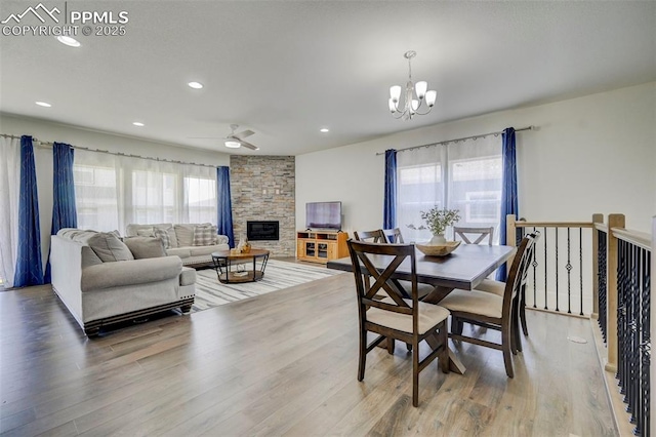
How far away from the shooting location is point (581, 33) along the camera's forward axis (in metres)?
2.28

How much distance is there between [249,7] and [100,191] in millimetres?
4947

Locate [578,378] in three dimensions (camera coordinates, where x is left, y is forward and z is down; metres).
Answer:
(-1.69, 1.85, 1.08)

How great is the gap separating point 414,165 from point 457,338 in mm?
3550

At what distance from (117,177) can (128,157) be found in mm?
464

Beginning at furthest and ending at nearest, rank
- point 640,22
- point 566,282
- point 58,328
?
point 566,282 → point 58,328 → point 640,22

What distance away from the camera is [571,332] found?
256 centimetres

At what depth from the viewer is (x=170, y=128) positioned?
16.1ft

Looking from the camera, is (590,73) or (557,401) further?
(590,73)

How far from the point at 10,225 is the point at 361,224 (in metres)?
5.89

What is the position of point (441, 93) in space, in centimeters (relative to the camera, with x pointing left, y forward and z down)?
(-143, 346, -157)

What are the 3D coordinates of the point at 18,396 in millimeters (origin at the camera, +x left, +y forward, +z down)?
(1914, 1701, 1101)

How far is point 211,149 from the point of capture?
21.6 ft

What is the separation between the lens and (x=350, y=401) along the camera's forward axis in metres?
1.65

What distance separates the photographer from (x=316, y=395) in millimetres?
1708

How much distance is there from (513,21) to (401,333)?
8.19ft

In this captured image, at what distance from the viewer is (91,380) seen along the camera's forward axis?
6.15 feet

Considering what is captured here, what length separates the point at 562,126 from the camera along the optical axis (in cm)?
369

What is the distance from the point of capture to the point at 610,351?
6.09 ft

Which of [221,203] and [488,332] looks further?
[221,203]

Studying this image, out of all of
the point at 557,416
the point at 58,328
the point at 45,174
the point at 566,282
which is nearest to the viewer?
the point at 557,416

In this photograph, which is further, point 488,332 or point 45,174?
point 45,174

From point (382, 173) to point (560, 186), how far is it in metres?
2.78
